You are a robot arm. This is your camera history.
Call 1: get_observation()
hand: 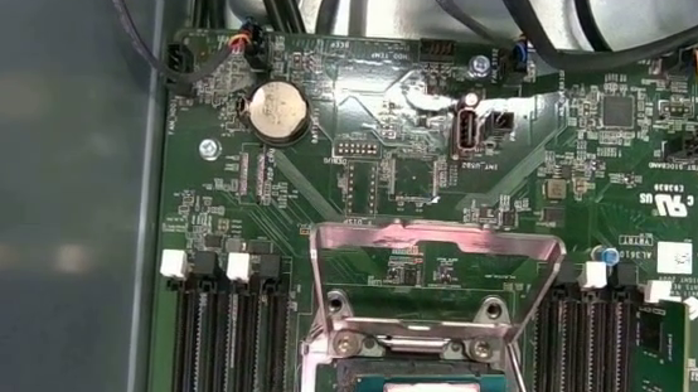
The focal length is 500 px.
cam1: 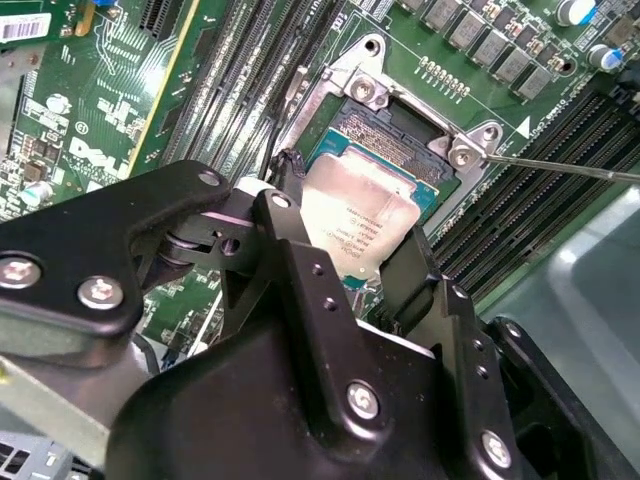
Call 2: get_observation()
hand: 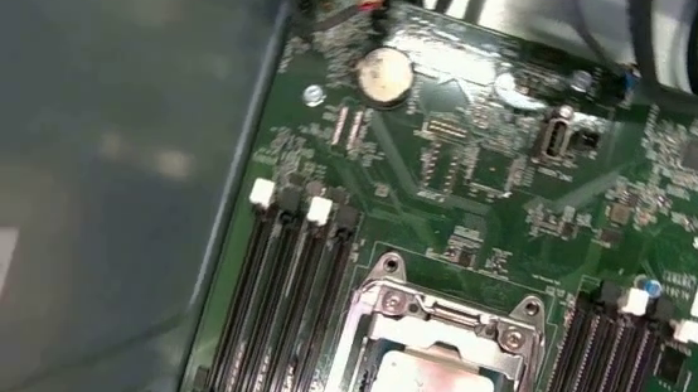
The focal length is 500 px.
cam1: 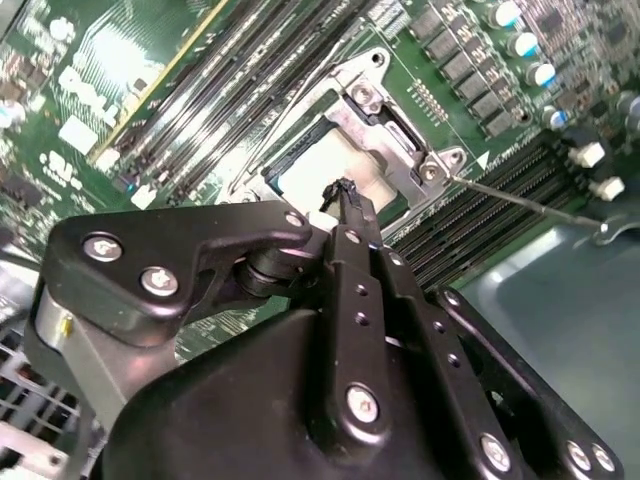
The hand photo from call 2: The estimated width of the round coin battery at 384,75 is 2.0 centimeters.
